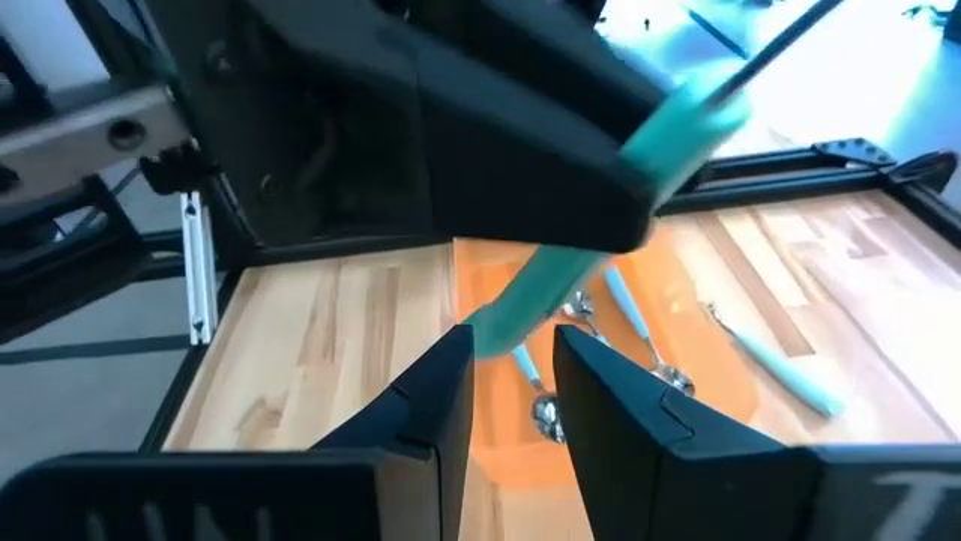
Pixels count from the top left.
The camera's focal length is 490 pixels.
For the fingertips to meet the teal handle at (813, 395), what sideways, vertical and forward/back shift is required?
The teal handle at (813, 395) is 23.6 centimetres right, 15.9 centimetres down and 20.8 centimetres forward.
